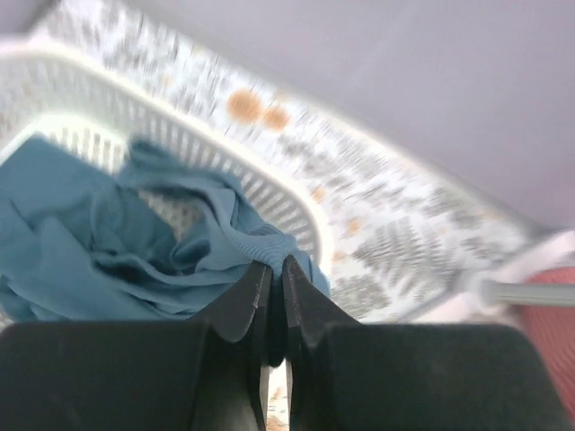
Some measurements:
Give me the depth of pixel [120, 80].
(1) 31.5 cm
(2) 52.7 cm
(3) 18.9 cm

1

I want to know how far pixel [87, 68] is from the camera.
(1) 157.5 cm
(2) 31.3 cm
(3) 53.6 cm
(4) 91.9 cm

2

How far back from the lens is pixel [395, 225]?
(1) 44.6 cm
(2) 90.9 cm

1

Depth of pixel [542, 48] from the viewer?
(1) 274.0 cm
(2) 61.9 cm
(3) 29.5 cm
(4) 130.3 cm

3

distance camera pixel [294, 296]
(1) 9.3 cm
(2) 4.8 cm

1

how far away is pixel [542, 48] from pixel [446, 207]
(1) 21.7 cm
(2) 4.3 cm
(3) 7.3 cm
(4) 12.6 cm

1

